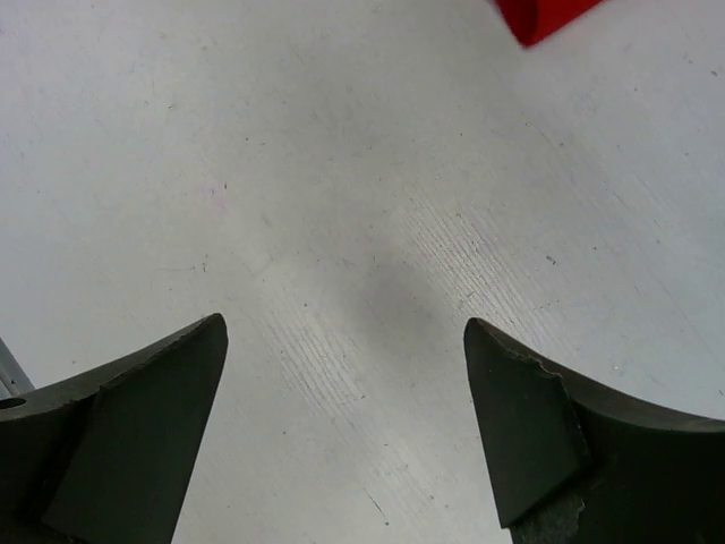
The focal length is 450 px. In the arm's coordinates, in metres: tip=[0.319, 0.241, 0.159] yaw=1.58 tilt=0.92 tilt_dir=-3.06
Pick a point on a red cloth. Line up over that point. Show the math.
Red cloth: pixel (532, 19)
Spot straight below the gripper: (373, 311)
Offset right in the image ≈ 0.096 m
Offset up in the image ≈ 0.176 m
Image right, in the arm's axes = (cos(yaw), sin(yaw)) = (cos(1.58), sin(1.58)) = (-0.009, 1.000)
Image up, in the arm's axes = (-sin(yaw), cos(yaw)) = (-1.000, -0.009)
Move = offset right × image right + offset up × image up = 0.096 × (-0.009, 1.000) + 0.176 × (-1.000, -0.009) = (-0.177, 0.094) m
New position = tip + move = (0.319, 0.241) + (-0.177, 0.094) = (0.142, 0.335) m
Length of the move = √((-0.177)² + 0.094²) = 0.200 m
Already lined up (within 0.02 m)? 0.200 ≥ 0.02, so no
